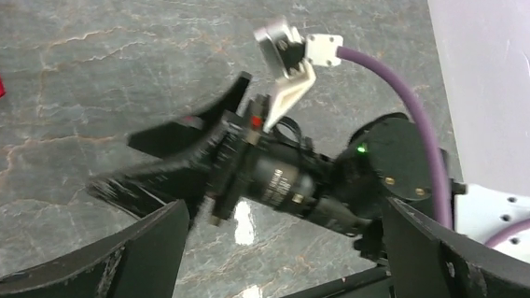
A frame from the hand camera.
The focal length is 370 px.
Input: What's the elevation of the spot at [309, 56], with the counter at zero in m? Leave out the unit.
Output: 0.196
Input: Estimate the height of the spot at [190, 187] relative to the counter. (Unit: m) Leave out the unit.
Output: 0.123
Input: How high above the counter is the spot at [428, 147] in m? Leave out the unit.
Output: 0.238
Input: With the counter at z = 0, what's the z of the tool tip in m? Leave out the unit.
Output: 0.232
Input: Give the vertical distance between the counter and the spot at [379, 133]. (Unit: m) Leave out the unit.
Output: 0.222
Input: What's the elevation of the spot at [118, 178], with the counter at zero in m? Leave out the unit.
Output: 0.091
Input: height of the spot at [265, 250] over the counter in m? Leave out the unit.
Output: 0.000
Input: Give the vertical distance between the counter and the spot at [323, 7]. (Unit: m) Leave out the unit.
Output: 0.000
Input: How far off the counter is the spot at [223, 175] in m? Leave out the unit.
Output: 0.154
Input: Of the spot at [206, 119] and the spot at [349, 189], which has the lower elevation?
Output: spot at [206, 119]
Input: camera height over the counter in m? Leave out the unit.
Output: 0.345
